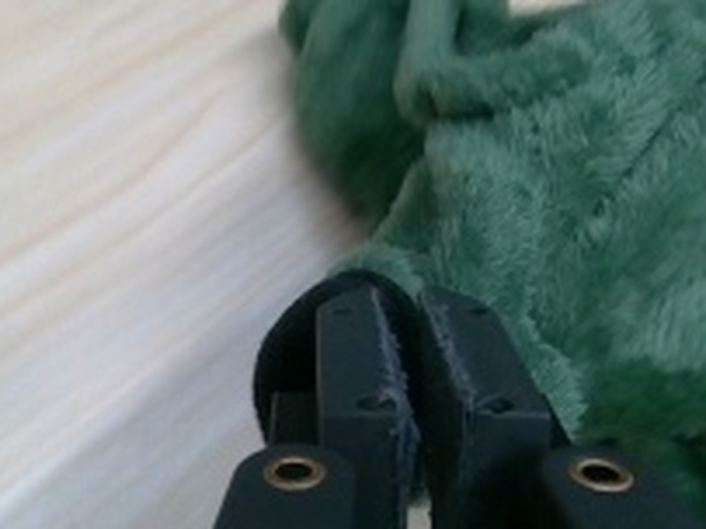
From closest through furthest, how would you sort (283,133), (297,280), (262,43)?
(297,280) < (283,133) < (262,43)

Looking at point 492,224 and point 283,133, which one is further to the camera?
point 283,133

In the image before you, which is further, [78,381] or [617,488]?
[78,381]

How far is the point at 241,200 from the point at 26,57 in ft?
0.293

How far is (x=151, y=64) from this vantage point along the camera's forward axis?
0.255 m

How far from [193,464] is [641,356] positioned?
0.106m

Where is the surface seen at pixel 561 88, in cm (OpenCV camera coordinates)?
(3.8, -3.2, 14.1)

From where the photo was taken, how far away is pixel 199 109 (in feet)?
0.810

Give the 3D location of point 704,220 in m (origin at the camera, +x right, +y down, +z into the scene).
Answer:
(0.061, -0.007, 0.134)

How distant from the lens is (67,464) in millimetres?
173

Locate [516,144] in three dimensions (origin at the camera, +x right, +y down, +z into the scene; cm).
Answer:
(2.9, -2.1, 13.4)

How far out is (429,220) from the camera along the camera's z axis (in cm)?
13.7

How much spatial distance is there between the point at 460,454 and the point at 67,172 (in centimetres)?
18.2

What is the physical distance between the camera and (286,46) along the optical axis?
10.54 inches

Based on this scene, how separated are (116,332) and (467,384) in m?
0.139

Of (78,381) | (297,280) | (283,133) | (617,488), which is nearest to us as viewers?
(617,488)

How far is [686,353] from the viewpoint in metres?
0.126

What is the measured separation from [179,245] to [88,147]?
1.79 inches

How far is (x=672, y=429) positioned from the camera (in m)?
0.139

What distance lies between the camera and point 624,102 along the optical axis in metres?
0.139

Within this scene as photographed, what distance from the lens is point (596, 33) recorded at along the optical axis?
0.145m

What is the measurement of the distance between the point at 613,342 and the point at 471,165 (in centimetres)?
3.8

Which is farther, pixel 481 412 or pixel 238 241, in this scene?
pixel 238 241
